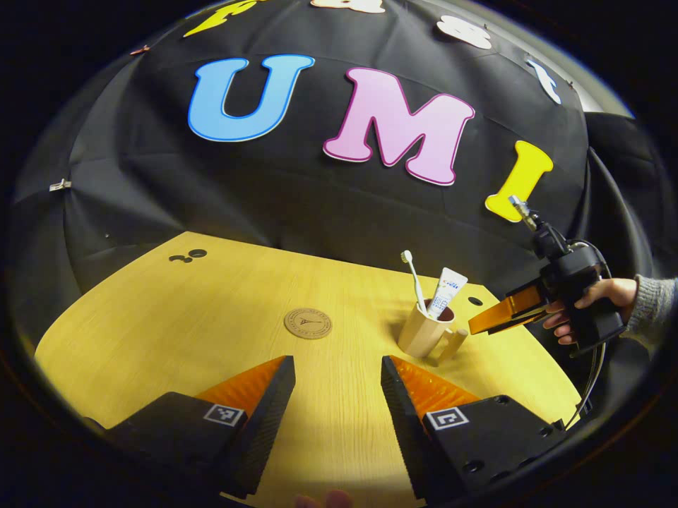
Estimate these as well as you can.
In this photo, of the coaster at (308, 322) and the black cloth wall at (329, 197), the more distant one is the black cloth wall.
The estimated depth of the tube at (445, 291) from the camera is 37.1 cm.
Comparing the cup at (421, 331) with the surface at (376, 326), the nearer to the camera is the cup at (421, 331).
